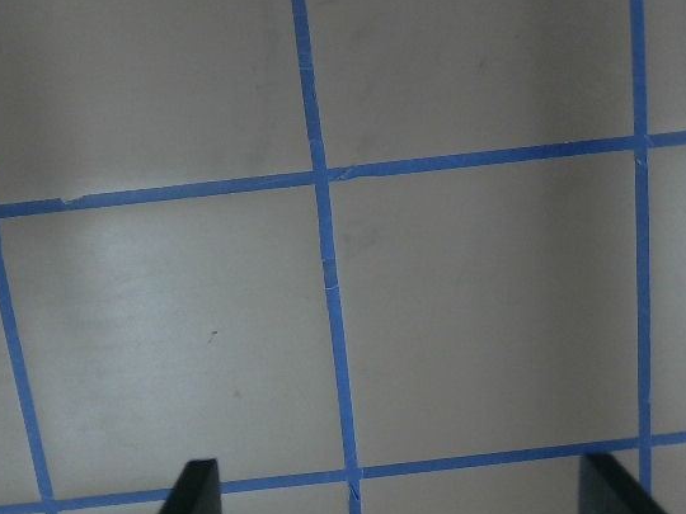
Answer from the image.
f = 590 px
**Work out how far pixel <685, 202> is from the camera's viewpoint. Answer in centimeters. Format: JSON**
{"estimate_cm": 44.1}

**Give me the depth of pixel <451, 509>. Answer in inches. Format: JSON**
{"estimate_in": 19.1}

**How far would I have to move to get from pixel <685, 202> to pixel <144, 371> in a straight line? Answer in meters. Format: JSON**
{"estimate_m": 0.437}

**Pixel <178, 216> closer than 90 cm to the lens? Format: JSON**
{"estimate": true}

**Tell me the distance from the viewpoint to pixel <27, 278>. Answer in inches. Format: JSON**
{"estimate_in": 17.6}

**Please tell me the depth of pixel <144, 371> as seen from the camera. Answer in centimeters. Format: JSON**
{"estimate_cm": 46.2}

